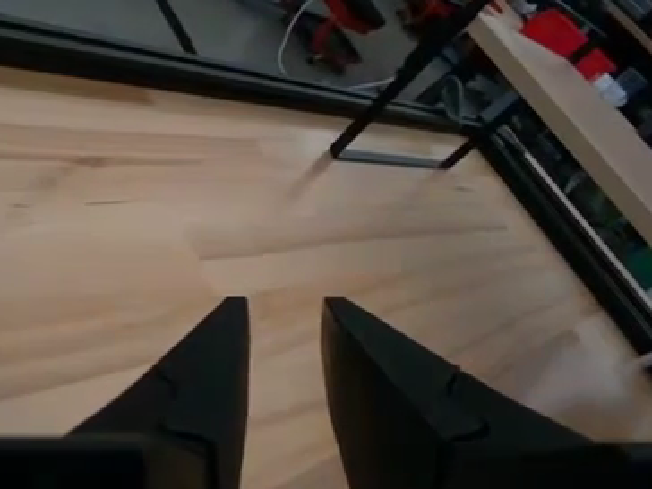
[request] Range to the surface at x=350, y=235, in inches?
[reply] 16.6 inches.
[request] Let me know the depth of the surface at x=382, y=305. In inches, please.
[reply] 15.5 inches.
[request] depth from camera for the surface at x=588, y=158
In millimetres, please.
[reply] 367 millimetres.
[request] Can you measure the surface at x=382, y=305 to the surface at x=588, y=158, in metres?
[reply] 0.150 metres.
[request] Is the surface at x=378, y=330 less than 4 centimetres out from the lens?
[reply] No.
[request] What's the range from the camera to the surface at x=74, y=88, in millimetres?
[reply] 316 millimetres.
